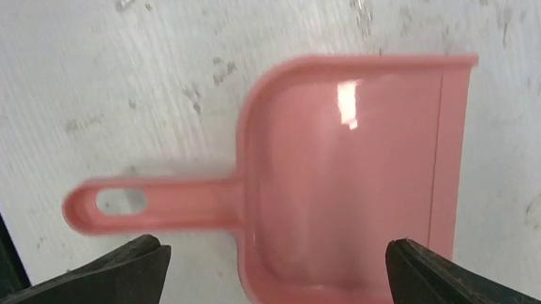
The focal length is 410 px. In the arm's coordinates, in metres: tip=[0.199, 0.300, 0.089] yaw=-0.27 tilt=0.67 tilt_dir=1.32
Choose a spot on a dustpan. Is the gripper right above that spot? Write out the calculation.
Dustpan: pixel (342, 181)
Going straight down, the gripper lands at: (278, 194)
Offset right in the image ≈ 0.035 m
Offset up in the image ≈ 0.008 m
Image right, in the arm's axes = (cos(yaw), sin(yaw)) = (cos(-0.27), sin(-0.27)) = (0.964, -0.267)
Image up, in the arm's axes = (-sin(yaw), cos(yaw)) = (0.267, 0.964)
Move = offset right × image right + offset up × image up = 0.035 × (0.964, -0.267) + 0.008 × (0.267, 0.964) = (0.036, -0.002) m
Target = tip + move = (0.199, 0.300) + (0.036, -0.002) = (0.235, 0.298) m
Distance to move = √(0.036² + (-0.002)²) = 0.036 m
Lined up (within 0.02 m)? 0.036 ≥ 0.02, so no
